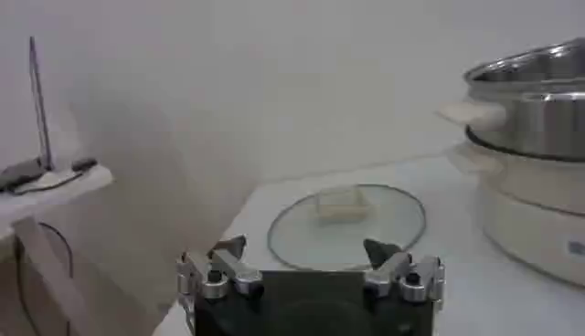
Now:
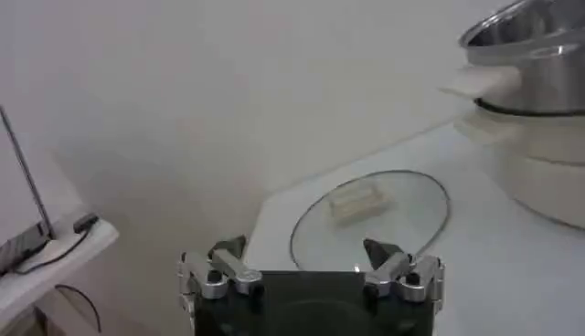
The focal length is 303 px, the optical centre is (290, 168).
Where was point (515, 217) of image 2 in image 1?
[481, 248]
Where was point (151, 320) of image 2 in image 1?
[120, 278]
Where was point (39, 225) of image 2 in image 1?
[39, 159]
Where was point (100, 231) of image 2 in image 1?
[96, 173]
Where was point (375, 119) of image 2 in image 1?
[378, 133]
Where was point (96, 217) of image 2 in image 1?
[94, 162]
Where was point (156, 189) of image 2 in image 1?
[156, 152]
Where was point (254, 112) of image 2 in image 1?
[266, 101]
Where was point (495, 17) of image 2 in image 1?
[502, 63]
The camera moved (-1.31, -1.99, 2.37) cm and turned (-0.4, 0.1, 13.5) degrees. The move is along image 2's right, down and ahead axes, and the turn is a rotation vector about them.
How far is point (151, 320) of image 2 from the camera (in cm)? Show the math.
Match in image 1: (120, 278)
Lens distortion: small
Without the rotation = (120, 278) rotated by (0.4, -0.1, -13.5) degrees = (150, 312)
Parallax in y = 312 - 320 = -8 px, too small to triangulate
Estimated depth ~ 118.5 cm
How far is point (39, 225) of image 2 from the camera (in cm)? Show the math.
Match in image 1: (39, 159)
Lens distortion: small
Without the rotation = (39, 159) rotated by (0.4, -0.1, -13.5) degrees = (43, 216)
Parallax in y = 216 - 225 = -9 px, too small to triangulate
Estimated depth ~ 76.0 cm
